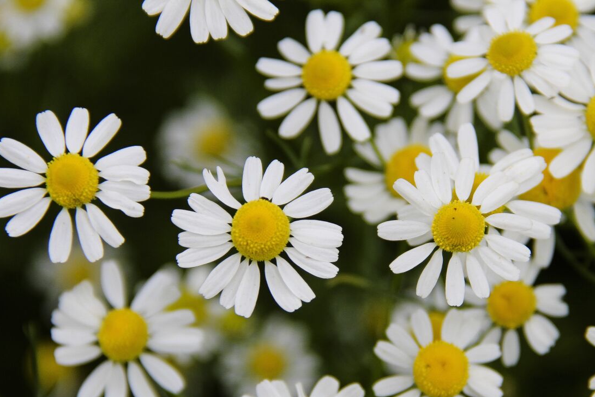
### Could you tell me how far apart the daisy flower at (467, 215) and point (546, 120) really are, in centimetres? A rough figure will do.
2 centimetres

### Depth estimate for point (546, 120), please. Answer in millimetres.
153 millimetres

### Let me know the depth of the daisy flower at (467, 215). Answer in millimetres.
143 millimetres

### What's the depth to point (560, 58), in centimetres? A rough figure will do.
15 centimetres

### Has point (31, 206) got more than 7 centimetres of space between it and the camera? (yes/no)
Yes

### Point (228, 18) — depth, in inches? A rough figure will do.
6 inches

